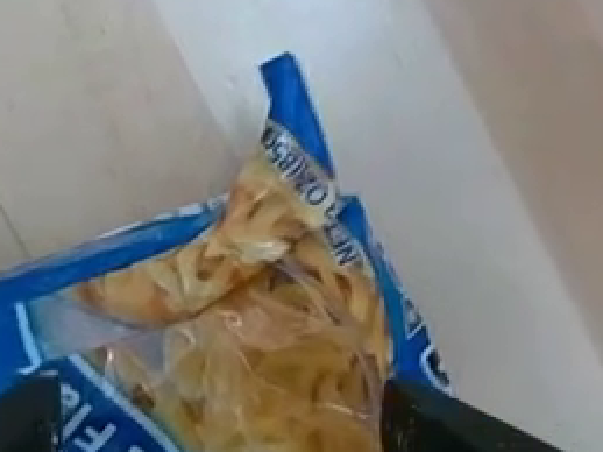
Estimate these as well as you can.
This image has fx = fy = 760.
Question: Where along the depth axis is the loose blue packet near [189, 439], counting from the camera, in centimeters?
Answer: 11.2

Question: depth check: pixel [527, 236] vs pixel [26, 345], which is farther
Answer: pixel [527, 236]

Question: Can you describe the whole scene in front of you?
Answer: A crinkled blue and clear bag with white lettering fills the lower left of my view, with yellowish-brown pieces of food visible through its window. Behind it is a plain, pale surface in beige and off-white tones. Dark shapes, probably my gripper's fingers, show at the bottom edge on either side of the bag.

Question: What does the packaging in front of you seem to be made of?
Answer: It seems to be made of thin, flexible plastic, part of it see-through.

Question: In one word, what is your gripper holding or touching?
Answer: Bag

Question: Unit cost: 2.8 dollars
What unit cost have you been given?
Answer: The unit cost is 2.8 dollars.

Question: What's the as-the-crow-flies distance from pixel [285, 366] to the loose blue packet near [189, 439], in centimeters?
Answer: 1.8

